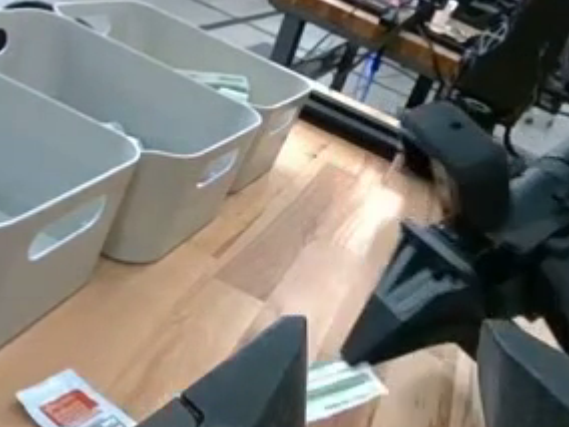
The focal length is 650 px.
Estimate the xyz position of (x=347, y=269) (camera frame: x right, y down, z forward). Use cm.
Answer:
(5.0, 4.4, 50.0)

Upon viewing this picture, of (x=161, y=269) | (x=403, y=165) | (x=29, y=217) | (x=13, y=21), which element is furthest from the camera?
(x=403, y=165)

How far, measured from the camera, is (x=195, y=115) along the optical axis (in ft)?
1.62

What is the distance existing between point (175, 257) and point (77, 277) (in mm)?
87

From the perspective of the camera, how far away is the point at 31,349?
32.3 centimetres

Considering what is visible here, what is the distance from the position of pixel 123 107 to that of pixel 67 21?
0.07m

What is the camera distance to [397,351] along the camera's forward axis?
1.126ft

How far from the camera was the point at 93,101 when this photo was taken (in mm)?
524

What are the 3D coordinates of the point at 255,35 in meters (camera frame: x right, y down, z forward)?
(-0.155, -0.999, 3.729)

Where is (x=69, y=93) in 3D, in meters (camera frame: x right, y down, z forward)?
(-0.168, -0.094, 0.529)

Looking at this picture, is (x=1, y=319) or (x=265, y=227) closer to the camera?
(x=1, y=319)

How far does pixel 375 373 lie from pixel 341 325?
0.05 meters

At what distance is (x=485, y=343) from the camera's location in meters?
0.10

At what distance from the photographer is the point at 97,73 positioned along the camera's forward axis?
0.51m

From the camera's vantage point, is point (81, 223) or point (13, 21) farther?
point (13, 21)

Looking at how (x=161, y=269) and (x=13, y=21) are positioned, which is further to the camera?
(x=13, y=21)

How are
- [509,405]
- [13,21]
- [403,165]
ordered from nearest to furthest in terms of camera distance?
[509,405], [13,21], [403,165]

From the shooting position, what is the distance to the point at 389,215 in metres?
0.62

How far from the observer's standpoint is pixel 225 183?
0.46 m

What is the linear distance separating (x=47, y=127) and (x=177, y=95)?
0.437 ft

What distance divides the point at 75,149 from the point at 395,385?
9.20 inches

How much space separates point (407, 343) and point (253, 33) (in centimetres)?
360.1

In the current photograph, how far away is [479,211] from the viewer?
0.974 feet
